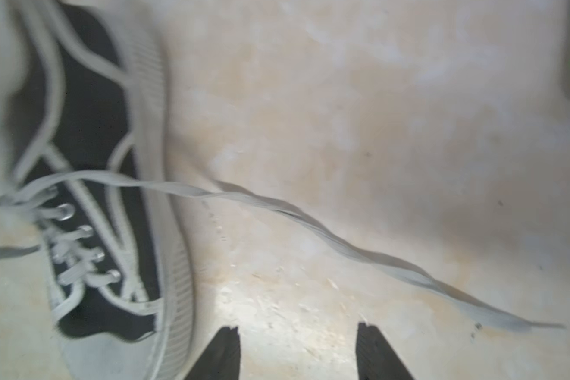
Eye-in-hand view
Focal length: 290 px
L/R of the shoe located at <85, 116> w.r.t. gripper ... Left.
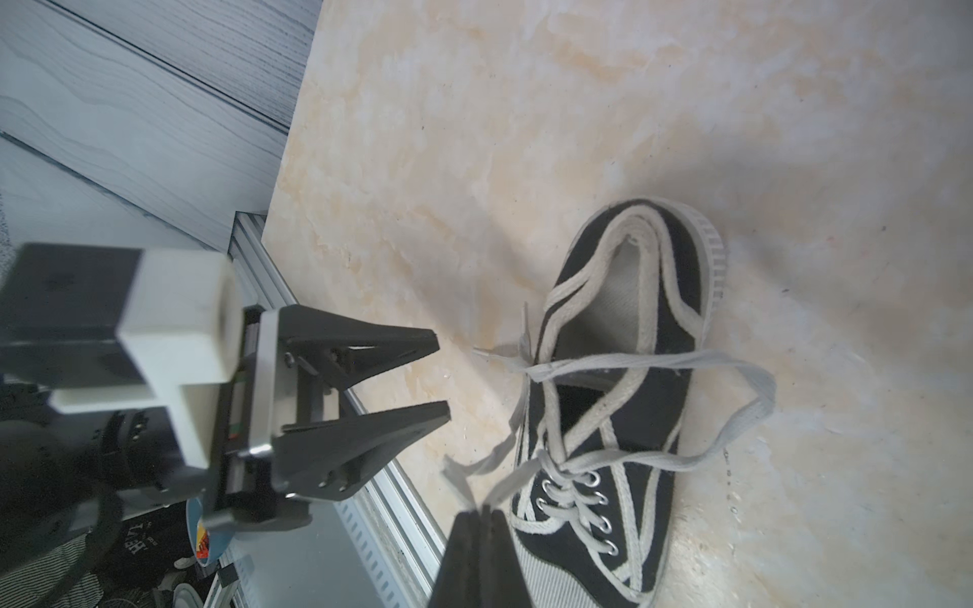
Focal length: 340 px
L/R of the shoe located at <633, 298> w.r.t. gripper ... Right.
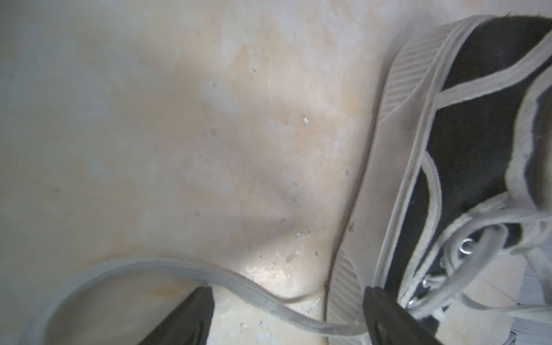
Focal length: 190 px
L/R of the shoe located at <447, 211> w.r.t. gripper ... Right.
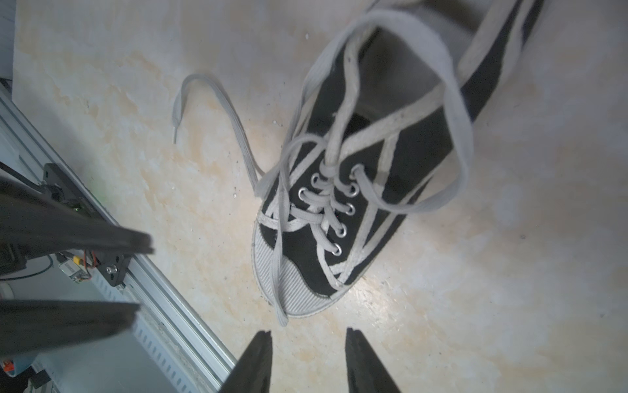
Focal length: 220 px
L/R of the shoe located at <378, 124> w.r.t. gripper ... Right.
